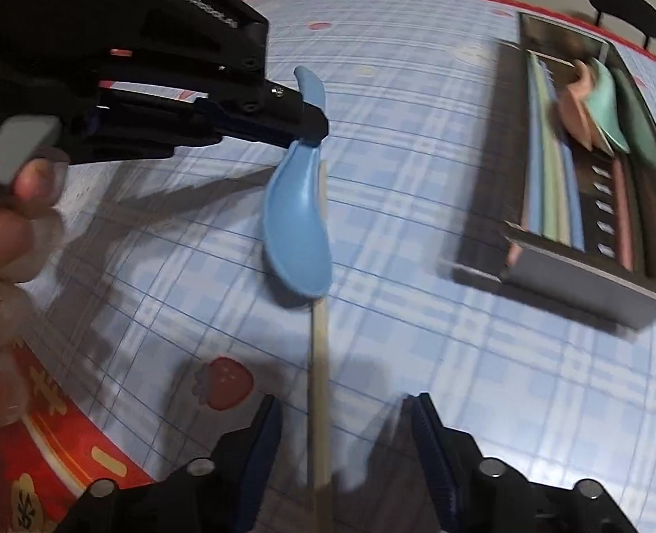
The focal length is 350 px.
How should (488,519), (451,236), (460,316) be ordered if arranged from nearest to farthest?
(488,519), (460,316), (451,236)

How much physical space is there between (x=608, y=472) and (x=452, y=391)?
8.2 cm

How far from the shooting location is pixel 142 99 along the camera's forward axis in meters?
0.125

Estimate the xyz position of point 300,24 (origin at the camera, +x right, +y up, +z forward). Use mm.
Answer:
(-36, 293, 342)

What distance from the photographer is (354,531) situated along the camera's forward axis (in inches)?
3.98

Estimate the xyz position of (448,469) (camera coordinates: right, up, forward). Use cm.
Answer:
(2.9, -4.9, 7.0)

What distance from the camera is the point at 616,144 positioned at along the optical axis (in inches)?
5.59

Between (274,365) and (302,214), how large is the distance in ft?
0.214

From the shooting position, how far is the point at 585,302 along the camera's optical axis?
119mm

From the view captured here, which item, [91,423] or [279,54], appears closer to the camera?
[91,423]

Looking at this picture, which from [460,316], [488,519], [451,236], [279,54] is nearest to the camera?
[488,519]

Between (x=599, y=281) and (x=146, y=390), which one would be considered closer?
(x=599, y=281)

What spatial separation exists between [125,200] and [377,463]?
0.790 feet

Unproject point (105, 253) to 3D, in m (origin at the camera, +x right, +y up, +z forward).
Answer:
(-0.153, 0.014, 0.204)

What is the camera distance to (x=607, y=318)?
0.391 feet

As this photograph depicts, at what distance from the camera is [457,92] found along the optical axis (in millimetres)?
216

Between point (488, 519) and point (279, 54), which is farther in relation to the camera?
point (279, 54)

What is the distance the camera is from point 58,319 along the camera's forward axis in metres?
0.186

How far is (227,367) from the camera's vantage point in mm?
145

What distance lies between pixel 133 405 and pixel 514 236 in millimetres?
184

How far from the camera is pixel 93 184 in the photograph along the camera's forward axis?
0.839 ft

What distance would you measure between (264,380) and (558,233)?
15.4cm

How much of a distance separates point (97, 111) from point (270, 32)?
31.9cm
